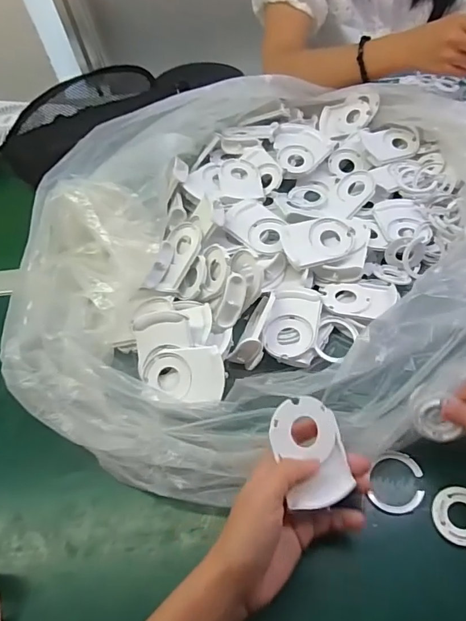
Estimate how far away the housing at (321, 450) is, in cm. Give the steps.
Endpoints: (296, 397), (327, 508)
True size: about 9.0 cm
Size in pixels = sqrt((327 - 296)^2 + (508 - 397)^2) = 115 px
Focal length: about 440 px
Distance = focal length * true size / size in pixels = 440 * 9.0 / 115 = 34.4 cm
